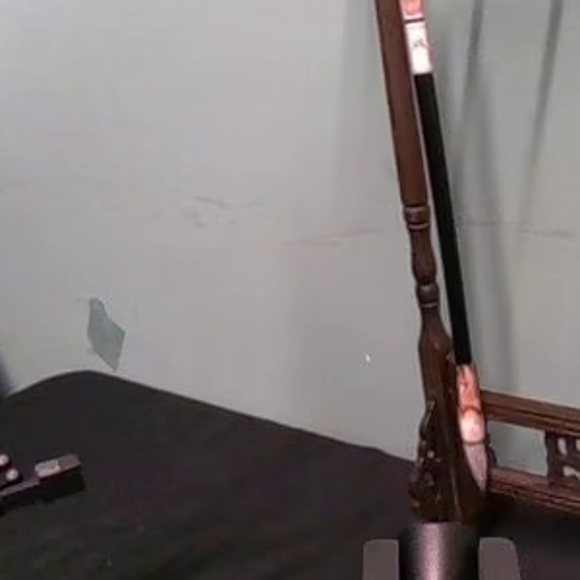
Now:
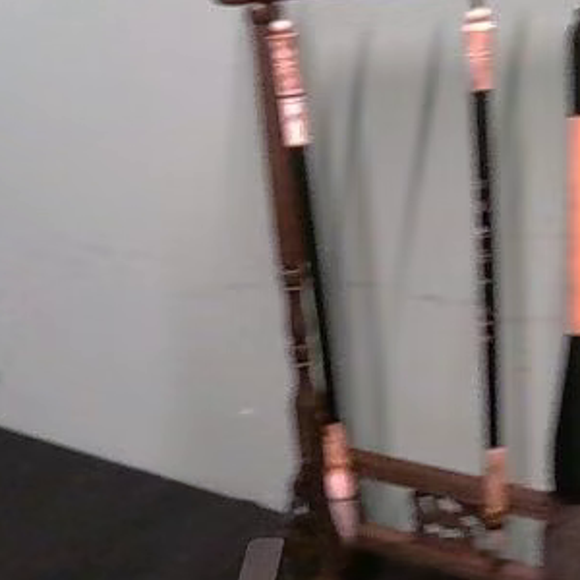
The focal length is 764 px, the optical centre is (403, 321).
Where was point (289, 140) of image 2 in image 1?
[413, 67]
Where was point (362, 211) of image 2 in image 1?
[484, 145]
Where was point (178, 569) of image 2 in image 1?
[309, 513]
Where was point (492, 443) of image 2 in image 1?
out of view
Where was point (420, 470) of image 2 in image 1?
[555, 411]
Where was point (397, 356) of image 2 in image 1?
[524, 296]
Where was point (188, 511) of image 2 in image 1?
[314, 458]
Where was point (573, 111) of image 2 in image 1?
out of view
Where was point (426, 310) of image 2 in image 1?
[554, 246]
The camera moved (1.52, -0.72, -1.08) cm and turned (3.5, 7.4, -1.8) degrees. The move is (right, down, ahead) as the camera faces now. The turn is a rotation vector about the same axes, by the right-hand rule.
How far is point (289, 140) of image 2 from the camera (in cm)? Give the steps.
Same point in image 1: (413, 67)
Lens distortion: small
With the camera's turn undone = (413, 67) rotated by (-3.5, -7.4, 1.8) degrees = (322, 115)
Disparity in x = 322 − 289 = 33 px
Pixels from centre = 322 − 403 = -81 px
Depth = (focal length × move right − pixels from centre × move ahead) / disparity = (764 × 1.52 − (-81) × (-1.08)) / 33 = (1161.28 − 87.48) / 33 = 1073.8 / 33 = 32.5 cm
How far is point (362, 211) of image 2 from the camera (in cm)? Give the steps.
Same point in image 1: (484, 145)
Lens distortion: small
With the camera's turn undone = (484, 145) rotated by (-3.5, -7.4, 1.8) degrees = (389, 195)
Disparity in x = 389 − 362 = 27 px
Pixels from centre = 389 − 403 = -14 px
Depth = (focal length × move right − pixels from centre × move ahead) / disparity = (764 × 1.52 − (-14) × (-1.08)) / 27 = (1161.28 − 15.12) / 27 = 1146.16 / 27 = 42.5 cm
